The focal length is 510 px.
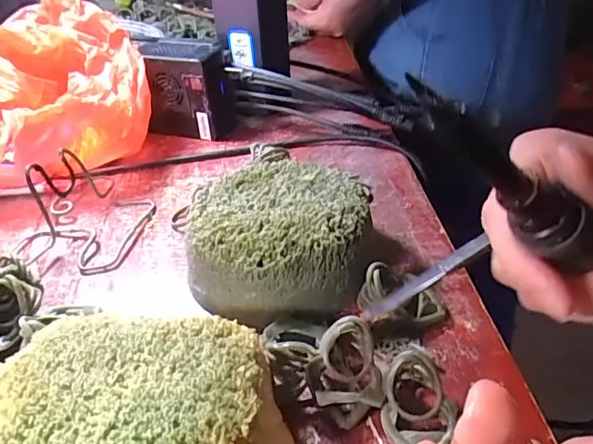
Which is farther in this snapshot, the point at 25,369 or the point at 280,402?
the point at 280,402

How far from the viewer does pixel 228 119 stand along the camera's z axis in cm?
45.7

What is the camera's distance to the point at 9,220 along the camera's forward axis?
14.30 inches

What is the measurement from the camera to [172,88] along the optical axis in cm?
43.3

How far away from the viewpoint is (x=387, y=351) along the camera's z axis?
0.248 m

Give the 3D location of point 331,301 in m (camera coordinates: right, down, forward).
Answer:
(0.018, 0.042, 0.267)

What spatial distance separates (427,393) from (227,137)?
0.991ft

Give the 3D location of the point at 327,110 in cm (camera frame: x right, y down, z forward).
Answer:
(2.7, -9.7, 44.1)

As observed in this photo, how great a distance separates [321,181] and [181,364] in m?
0.143

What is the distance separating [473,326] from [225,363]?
0.133 m

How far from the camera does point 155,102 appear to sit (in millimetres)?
446

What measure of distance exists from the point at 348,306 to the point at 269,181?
8.7 centimetres

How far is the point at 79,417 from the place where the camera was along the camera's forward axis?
18.2 cm

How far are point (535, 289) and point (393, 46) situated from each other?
567 mm

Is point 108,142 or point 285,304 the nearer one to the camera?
point 285,304

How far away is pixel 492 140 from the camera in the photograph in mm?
706

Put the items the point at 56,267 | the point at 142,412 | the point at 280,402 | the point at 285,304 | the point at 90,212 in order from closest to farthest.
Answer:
the point at 142,412
the point at 280,402
the point at 285,304
the point at 56,267
the point at 90,212

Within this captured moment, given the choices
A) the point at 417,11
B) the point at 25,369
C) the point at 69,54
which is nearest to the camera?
the point at 25,369

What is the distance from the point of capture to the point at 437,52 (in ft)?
2.198

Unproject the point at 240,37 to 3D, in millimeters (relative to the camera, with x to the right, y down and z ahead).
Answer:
(-49, -163, 446)

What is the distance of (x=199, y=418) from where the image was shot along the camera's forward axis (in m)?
0.178

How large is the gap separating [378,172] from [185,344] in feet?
0.760

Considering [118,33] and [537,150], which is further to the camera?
[118,33]
